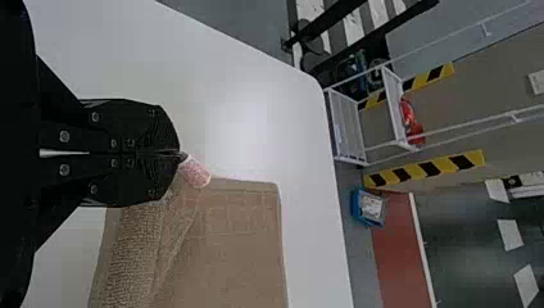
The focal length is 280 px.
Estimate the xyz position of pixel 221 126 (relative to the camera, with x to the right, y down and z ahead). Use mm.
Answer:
(-71, -37, 387)

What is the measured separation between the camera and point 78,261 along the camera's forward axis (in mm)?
246

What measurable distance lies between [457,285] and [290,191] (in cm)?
343.9

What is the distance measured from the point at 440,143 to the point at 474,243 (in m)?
2.93

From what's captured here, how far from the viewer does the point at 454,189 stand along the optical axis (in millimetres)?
3792

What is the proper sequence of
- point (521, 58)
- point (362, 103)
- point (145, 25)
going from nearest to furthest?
point (145, 25) → point (521, 58) → point (362, 103)

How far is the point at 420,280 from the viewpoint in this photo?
2.40 metres

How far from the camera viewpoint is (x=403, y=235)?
7.933ft

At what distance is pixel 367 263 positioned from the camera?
193.3cm

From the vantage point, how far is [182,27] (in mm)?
387

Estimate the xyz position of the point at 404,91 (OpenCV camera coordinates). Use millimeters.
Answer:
(964, -444, 2011)

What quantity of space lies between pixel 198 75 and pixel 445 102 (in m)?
1.90

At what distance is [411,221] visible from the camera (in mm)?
2589

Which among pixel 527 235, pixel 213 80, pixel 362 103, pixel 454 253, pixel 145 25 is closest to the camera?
pixel 145 25

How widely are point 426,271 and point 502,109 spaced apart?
1.64 metres

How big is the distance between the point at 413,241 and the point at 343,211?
1.09 metres

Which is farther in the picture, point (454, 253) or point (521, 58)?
point (454, 253)

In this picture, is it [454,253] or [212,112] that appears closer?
[212,112]

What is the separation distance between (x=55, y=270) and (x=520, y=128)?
199.8cm

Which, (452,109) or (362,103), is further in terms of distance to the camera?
(362,103)

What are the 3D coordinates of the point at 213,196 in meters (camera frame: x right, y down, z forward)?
(-0.072, 0.055, 0.343)

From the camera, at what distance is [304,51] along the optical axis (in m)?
2.10

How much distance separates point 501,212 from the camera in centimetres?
537.8
